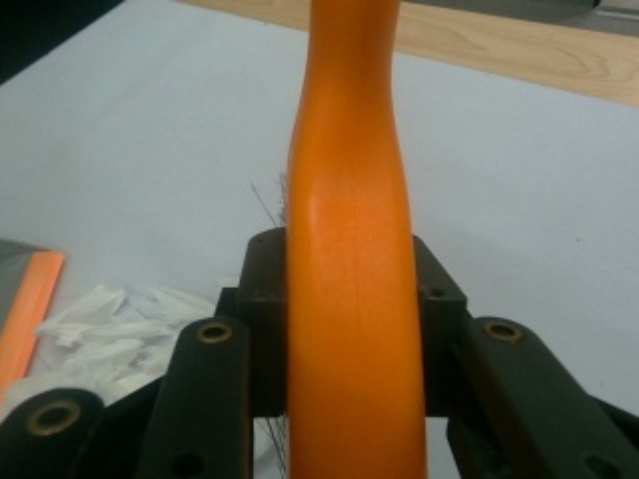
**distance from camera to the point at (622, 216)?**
Looks like 0.211 meters.

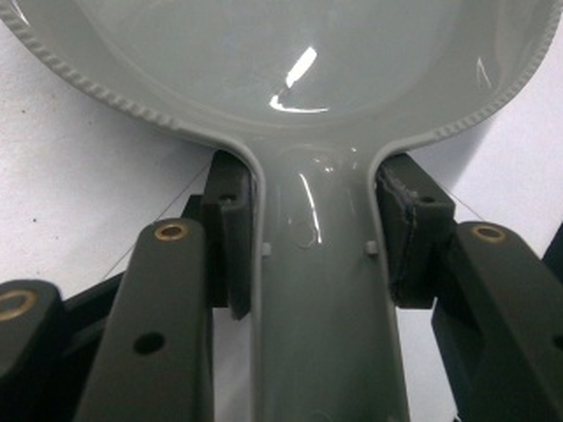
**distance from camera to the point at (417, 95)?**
Looks like 0.118 meters.

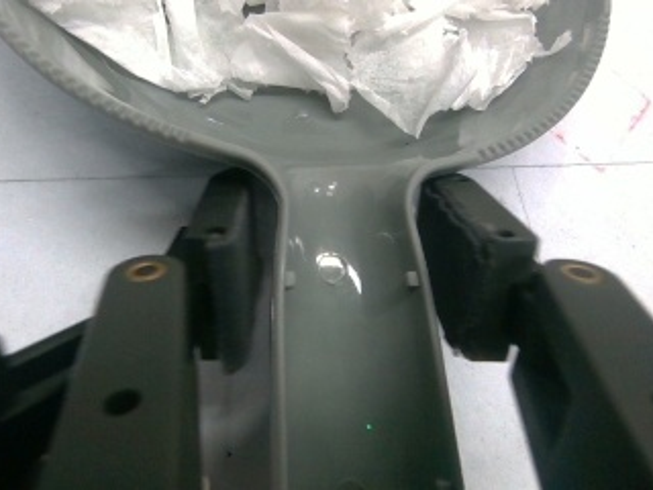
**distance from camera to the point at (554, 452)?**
Looks like 0.058 meters.

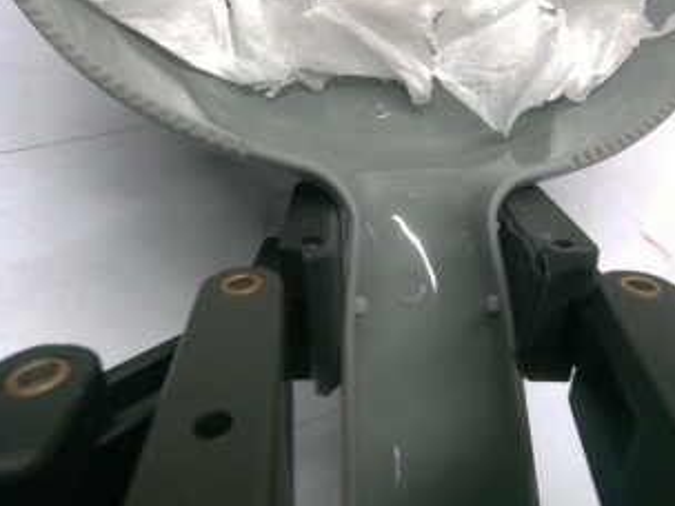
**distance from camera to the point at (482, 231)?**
Looks like 0.090 meters.

